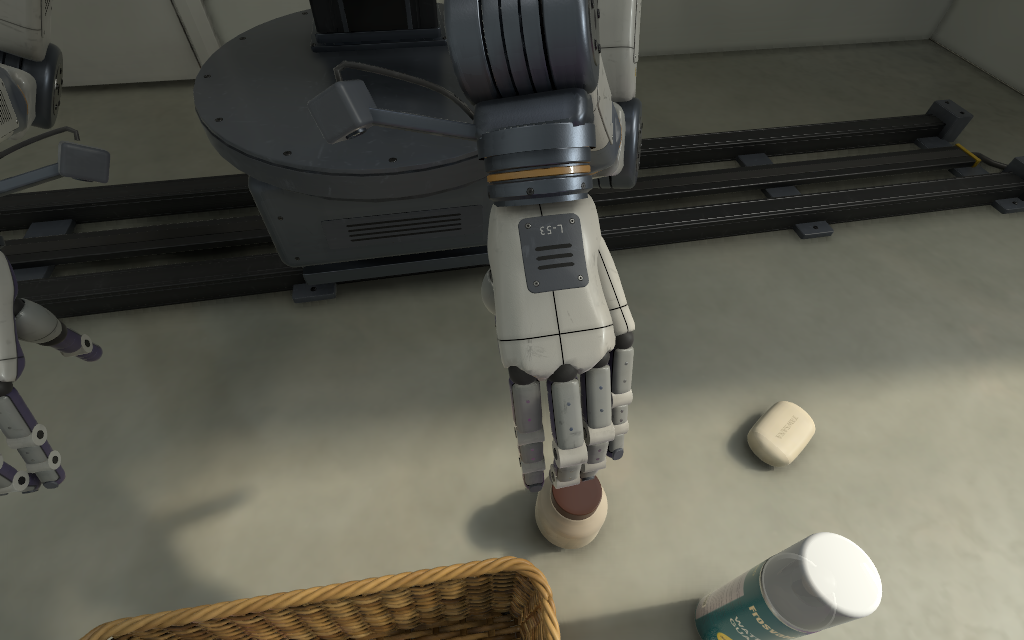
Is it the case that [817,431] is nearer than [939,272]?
Yes

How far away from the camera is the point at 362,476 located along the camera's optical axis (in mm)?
573

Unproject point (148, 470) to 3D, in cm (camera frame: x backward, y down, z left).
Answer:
(-56.9, 17.1, 41.3)

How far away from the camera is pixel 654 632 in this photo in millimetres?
486

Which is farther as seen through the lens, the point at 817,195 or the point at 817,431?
the point at 817,195

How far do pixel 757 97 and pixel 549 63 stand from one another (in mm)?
1144

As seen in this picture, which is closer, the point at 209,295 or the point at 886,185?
the point at 209,295

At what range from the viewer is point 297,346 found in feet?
2.241

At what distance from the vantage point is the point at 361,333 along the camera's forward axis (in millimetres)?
700

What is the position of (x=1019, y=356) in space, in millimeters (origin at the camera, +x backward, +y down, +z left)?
(-714, 52, -722)

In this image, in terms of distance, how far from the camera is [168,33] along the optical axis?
1.039 m

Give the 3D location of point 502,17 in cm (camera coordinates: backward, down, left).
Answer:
(-23.6, -14.2, 0.4)

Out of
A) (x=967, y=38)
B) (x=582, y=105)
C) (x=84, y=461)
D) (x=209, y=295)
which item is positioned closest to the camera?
(x=582, y=105)

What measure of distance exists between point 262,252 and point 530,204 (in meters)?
0.668

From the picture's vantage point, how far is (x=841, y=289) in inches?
30.91

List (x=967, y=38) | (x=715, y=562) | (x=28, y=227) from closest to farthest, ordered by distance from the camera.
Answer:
(x=715, y=562) → (x=28, y=227) → (x=967, y=38)

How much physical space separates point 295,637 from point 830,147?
1.201 metres

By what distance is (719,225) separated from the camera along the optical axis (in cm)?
82.6

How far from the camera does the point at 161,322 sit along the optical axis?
2.299 feet

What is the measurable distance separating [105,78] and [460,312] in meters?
1.009

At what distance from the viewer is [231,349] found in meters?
0.676

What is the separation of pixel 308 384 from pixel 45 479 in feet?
0.938

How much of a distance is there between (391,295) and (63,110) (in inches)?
35.01
